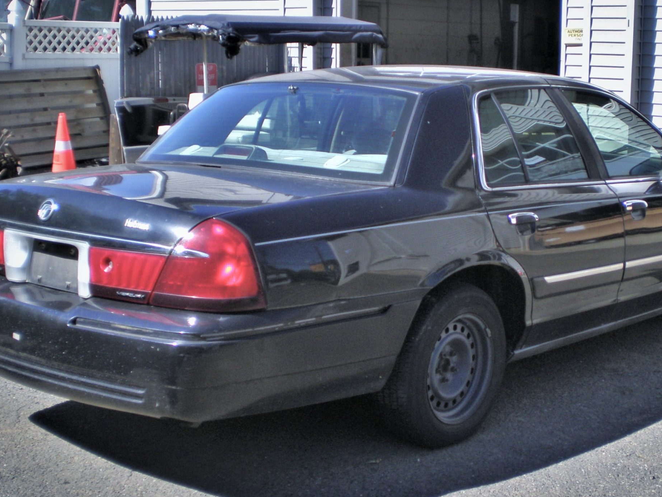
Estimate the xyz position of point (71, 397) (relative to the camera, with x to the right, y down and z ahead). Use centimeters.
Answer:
(-91, 52, 326)

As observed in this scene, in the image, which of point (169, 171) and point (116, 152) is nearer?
point (169, 171)

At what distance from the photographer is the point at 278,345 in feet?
10.3

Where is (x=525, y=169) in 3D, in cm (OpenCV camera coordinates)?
(89, -36, 419)

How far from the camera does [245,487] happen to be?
11.5 feet

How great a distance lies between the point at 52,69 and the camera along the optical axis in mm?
12377

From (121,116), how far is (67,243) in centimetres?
689

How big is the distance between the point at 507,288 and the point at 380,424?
842 millimetres

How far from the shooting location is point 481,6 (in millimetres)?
15374

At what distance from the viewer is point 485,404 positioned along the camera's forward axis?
3992 millimetres

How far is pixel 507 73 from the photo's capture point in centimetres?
453

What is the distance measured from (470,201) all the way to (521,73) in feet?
3.91

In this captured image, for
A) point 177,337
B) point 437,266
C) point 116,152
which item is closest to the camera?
point 177,337

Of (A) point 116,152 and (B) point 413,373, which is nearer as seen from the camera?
(B) point 413,373

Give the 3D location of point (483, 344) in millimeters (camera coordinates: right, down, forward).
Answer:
(662, 418, 3981)

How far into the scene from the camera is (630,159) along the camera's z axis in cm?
485

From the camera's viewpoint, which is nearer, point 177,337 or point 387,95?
point 177,337

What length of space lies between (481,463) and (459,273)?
0.78 m

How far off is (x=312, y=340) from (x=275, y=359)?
0.16 metres

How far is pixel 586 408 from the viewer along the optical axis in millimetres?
4389

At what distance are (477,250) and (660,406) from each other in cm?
141

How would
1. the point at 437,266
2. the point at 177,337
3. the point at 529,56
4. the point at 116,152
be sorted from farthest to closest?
the point at 529,56 > the point at 116,152 > the point at 437,266 > the point at 177,337

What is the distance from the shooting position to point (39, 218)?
3485 mm
